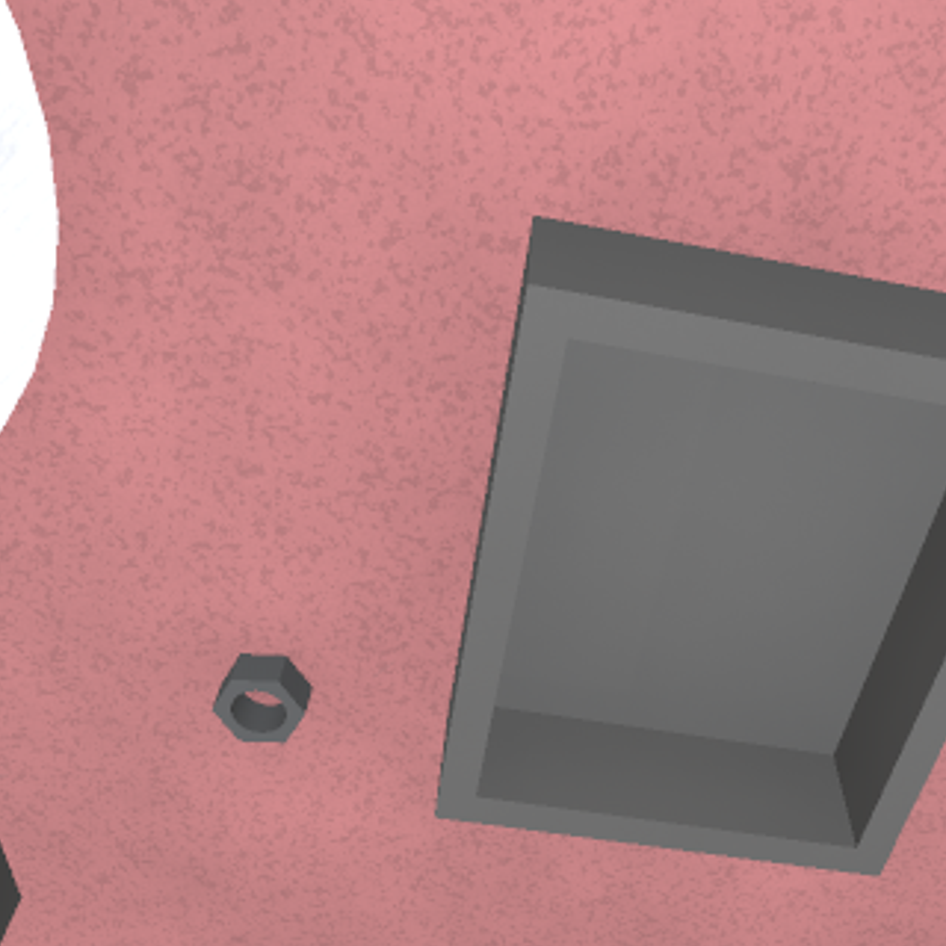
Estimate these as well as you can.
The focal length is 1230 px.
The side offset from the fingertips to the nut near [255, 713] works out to 6.3 cm to the left.
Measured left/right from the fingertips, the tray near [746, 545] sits 3.3 cm to the right.
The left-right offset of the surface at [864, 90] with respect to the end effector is 4.5 cm to the right.
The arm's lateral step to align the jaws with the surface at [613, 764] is 0.9 cm to the right.
